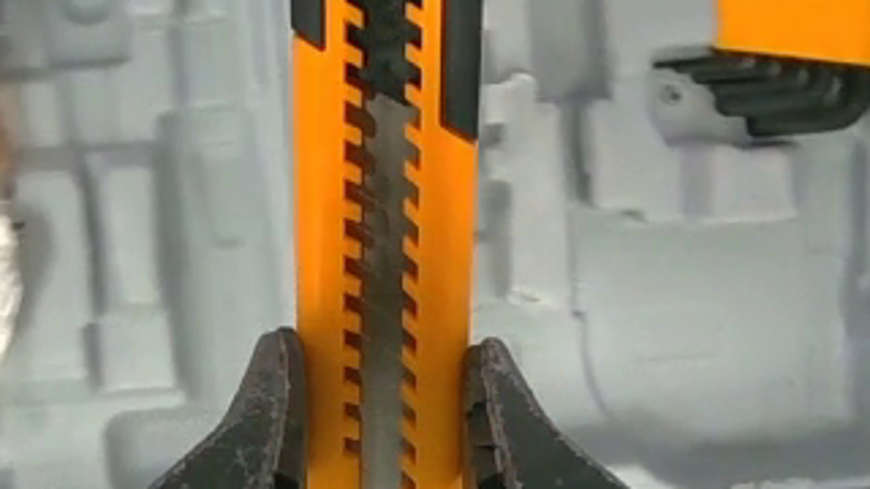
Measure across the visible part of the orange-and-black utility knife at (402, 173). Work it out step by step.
Actual size ≈ 2.3 cm
Edge pixels: (294, 173), (474, 173)
Size in pixels = 474 - 294 = 180 px
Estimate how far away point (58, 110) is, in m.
0.219
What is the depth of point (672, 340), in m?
0.242
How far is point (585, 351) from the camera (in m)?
0.241
